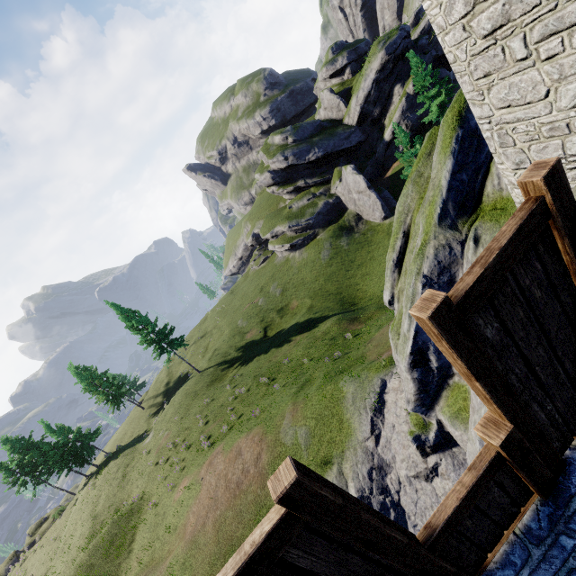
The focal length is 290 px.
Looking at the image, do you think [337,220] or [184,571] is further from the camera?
[337,220]

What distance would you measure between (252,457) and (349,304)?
794 inches

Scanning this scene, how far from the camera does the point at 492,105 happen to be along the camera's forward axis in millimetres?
5605

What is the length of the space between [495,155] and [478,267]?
685 centimetres

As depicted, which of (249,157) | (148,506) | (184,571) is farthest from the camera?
(249,157)

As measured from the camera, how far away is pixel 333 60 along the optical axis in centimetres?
4503

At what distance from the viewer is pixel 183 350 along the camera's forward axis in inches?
2275

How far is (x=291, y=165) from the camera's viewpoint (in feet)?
149

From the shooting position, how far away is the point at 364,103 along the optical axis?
131ft

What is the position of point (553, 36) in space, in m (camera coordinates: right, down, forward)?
(3.95, -3.74, 4.28)

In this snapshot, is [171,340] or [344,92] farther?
[344,92]

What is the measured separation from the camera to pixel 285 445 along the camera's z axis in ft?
57.2

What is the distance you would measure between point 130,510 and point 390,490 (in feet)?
84.4

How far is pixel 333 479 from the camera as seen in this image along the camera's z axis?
14617 millimetres

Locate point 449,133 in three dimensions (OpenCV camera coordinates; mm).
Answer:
(4956, -4736, 8836)

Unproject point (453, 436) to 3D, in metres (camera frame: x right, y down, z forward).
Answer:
(6.44, 5.81, 11.23)

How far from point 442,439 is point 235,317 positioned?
40396mm

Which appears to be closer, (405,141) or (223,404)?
(405,141)

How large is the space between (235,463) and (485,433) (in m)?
21.0

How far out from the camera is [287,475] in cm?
131

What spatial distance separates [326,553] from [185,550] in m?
22.0

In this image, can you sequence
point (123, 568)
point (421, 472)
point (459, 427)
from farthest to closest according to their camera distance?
1. point (123, 568)
2. point (421, 472)
3. point (459, 427)

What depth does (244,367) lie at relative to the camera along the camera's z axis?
35.2 metres
